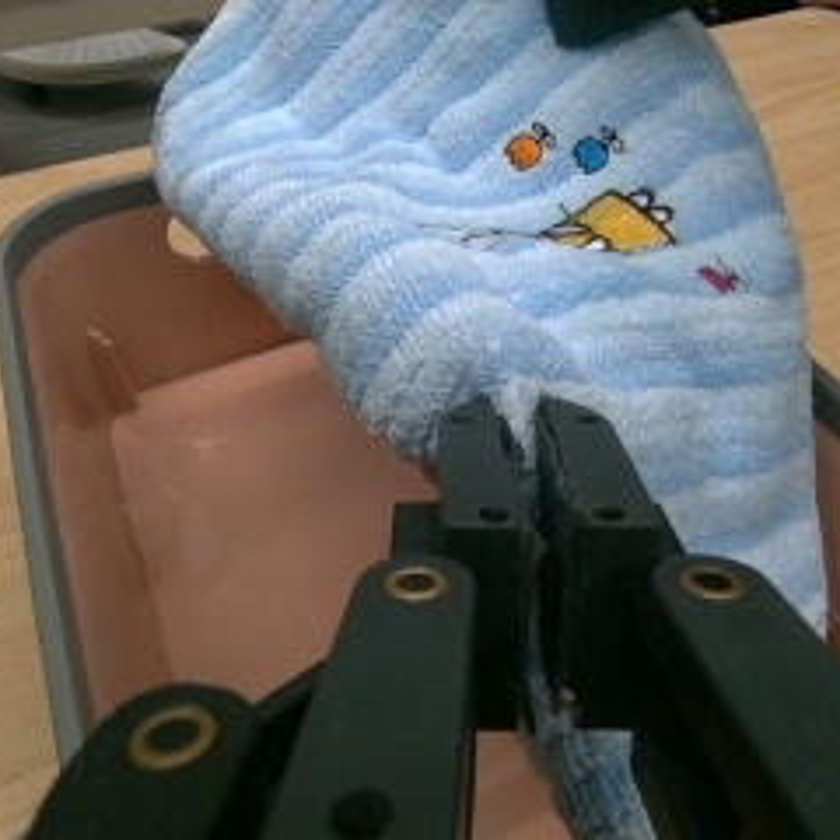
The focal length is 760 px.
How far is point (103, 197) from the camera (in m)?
0.258
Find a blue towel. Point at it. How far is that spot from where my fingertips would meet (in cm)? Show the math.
Where the fingertips would meet: at (503, 470), depth ≈ 11.4 cm
Blue towel: at (484, 201), depth ≈ 18.1 cm
Forward = object depth − fingertip depth = 18.1 − 11.4 = 6.7 cm
Right of the fingertips ≈ 0.1 cm
Down from the fingertips ≈ -6.0 cm
Distance = √(forward² + right² + down²) = √(6.7² + 0.1² + (-6.0)²) = 9.0 cm
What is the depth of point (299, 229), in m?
0.158
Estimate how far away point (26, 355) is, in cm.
20.8
